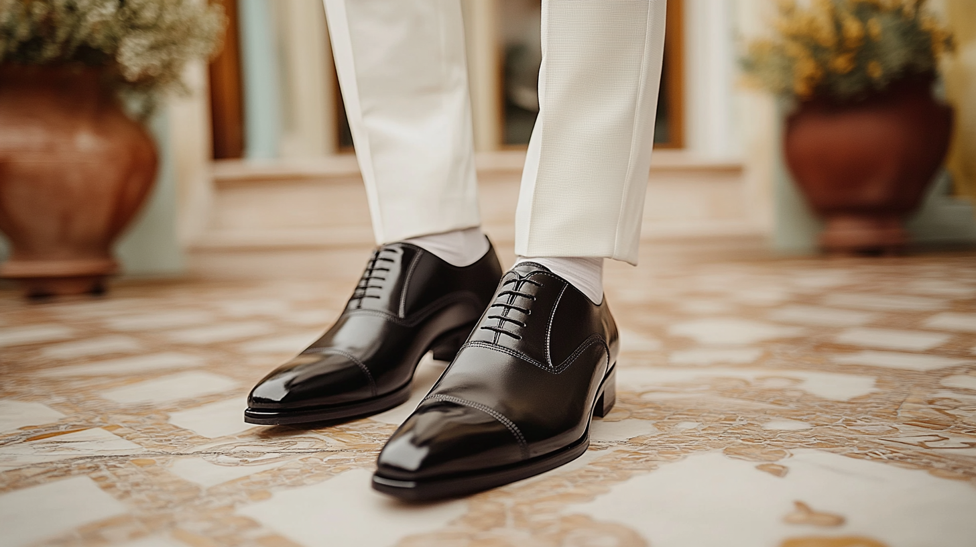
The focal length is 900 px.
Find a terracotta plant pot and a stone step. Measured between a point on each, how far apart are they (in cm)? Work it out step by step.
Terracotta plant pot: pixel (869, 163), depth ≈ 223.5 cm
Stone step: pixel (342, 209), depth ≈ 257.8 cm
Difference in the image plane ≈ 136.4 cm
Depth difference = 257.8 - 223.5 = 34.3 cm
Straight-line distance = √(difference in the image plane² + depth difference²) = √(136.4² + 34.3²) = 140.6 cm
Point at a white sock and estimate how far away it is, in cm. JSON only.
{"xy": [455, 245], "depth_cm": 89.3}
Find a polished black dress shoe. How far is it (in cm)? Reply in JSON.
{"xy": [379, 339], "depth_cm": 79.9}
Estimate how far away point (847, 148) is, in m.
2.245
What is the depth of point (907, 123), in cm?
219.4
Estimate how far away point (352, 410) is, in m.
0.772
